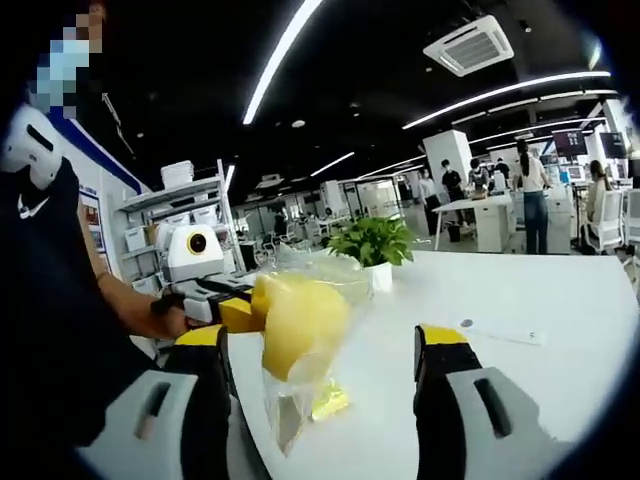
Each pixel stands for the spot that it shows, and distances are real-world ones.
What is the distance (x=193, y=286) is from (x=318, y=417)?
35.2 centimetres

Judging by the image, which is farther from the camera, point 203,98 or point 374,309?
point 203,98

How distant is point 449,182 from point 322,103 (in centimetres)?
319.1

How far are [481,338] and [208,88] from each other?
2859 millimetres

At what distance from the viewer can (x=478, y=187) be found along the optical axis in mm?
2855

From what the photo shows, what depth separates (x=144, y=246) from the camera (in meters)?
1.693

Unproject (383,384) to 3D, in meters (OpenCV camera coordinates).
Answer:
(0.137, 0.325, 0.368)

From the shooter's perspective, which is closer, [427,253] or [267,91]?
[427,253]

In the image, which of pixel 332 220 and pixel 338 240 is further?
pixel 332 220

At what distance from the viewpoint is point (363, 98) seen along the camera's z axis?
2.641 m

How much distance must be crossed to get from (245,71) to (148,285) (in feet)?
8.239

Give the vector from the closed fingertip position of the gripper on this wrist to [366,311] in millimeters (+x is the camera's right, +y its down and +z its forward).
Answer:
(154, 216, 598)

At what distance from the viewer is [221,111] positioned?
86.95 inches

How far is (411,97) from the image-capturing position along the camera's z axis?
2.629 metres

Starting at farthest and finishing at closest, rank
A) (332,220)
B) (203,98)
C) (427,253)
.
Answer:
(332,220)
(203,98)
(427,253)

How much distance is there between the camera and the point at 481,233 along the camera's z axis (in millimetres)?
2432

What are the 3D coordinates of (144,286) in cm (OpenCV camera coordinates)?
(-189.5, 52.9, 162.6)

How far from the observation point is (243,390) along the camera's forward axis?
16.41 inches

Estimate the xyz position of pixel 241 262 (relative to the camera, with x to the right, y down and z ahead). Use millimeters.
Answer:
(-827, 262, 2072)

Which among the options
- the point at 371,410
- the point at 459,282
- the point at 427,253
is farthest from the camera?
the point at 427,253

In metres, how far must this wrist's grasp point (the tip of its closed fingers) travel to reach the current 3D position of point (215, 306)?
0.119

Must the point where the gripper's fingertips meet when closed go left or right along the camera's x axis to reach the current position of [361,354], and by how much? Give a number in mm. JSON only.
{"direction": "right", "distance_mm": 97}

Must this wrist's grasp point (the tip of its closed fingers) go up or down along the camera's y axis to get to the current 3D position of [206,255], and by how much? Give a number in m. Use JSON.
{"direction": "up", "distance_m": 0.033}

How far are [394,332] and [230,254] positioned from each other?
1.884 metres

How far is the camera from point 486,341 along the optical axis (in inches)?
13.96

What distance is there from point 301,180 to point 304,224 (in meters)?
1.208

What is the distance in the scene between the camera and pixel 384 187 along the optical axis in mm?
5552
